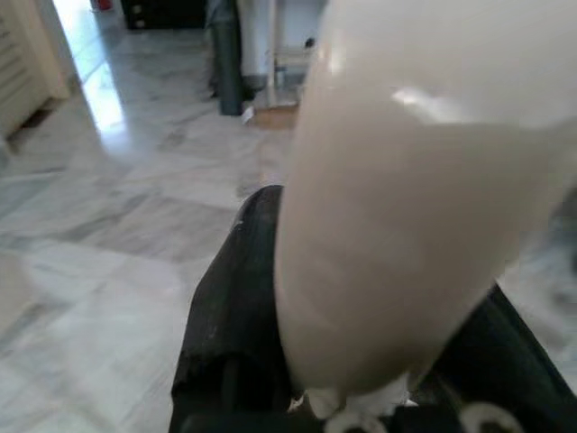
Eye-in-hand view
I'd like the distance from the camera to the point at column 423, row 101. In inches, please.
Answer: 2.1
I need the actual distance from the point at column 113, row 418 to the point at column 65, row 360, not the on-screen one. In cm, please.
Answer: 19.7
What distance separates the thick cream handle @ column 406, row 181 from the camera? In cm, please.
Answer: 5.6
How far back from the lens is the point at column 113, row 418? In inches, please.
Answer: 30.4
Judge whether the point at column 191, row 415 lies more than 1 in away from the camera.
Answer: Yes.
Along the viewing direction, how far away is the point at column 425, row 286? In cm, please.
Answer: 6.5
